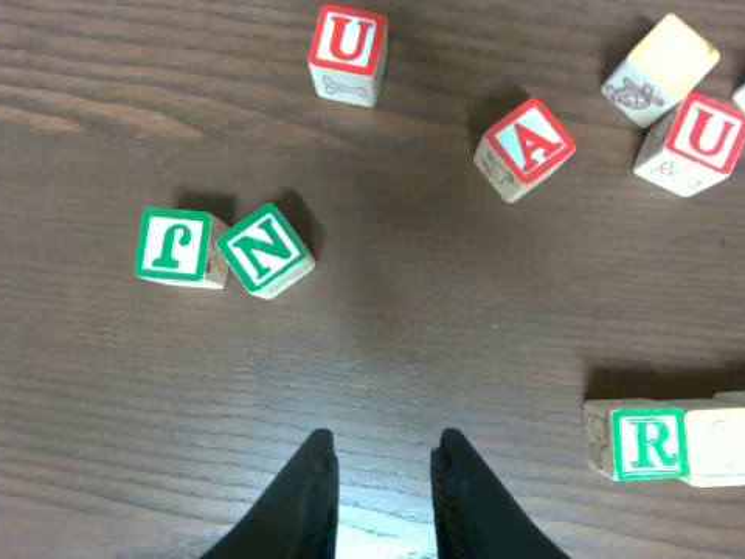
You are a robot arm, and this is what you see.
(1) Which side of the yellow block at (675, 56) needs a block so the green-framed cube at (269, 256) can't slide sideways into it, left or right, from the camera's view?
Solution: Left
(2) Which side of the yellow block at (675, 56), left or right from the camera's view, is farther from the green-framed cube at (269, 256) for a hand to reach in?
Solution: Right
